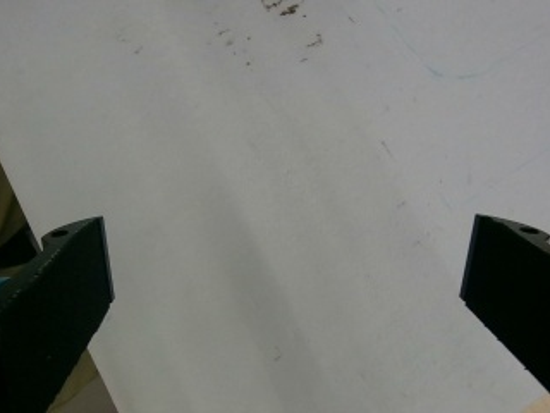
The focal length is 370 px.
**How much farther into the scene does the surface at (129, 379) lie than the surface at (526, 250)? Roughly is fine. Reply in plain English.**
Measured from the camera, the surface at (129, 379) sits behind the surface at (526, 250) by 0.14 m.

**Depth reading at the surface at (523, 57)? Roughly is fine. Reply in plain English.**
The distance between the lens and the surface at (523, 57) is 0.30 m.

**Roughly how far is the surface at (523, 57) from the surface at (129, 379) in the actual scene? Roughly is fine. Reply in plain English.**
The surface at (523, 57) and the surface at (129, 379) sit about 0.36 m from each other.

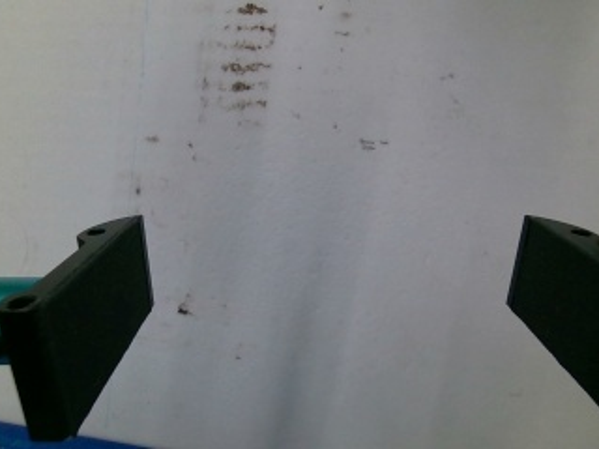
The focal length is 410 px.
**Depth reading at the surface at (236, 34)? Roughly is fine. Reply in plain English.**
The distance between the lens and the surface at (236, 34) is 0.24 m.

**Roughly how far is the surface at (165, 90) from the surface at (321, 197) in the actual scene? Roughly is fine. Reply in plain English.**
The surface at (165, 90) and the surface at (321, 197) sit about 0.11 m from each other.

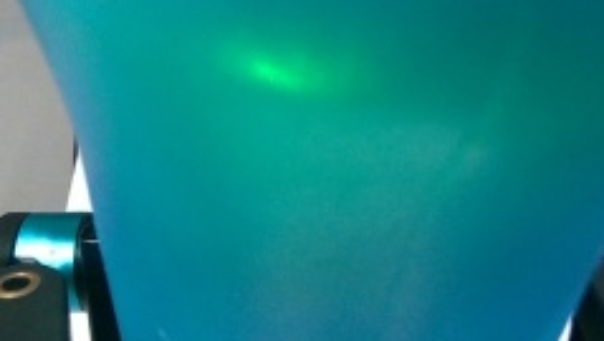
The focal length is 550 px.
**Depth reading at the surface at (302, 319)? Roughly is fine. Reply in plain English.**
The distance between the lens and the surface at (302, 319) is 0.06 m.

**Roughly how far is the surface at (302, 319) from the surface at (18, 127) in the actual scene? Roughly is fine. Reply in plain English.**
The surface at (302, 319) and the surface at (18, 127) sit about 1.55 m from each other.

